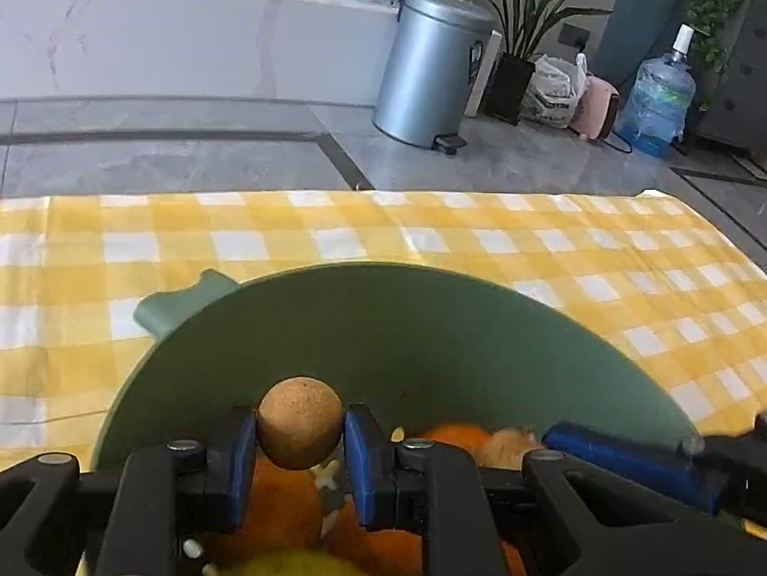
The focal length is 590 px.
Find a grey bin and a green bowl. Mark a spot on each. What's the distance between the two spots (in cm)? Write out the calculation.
Grey bin: at (442, 34), depth ≈ 137.1 cm
Green bowl: at (424, 345), depth ≈ 21.9 cm
Offset in the image plane ≈ 70.6 cm
Depth offset = 137.1 - 21.9 = 115.2 cm
Total distance = sqrt(offset in the image plane^2 + depth offset^2) = sqrt(70.6^2 + 115.2^2) = 135.1 cm
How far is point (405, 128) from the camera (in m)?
1.542
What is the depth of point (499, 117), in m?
1.914
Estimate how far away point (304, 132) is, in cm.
147.1
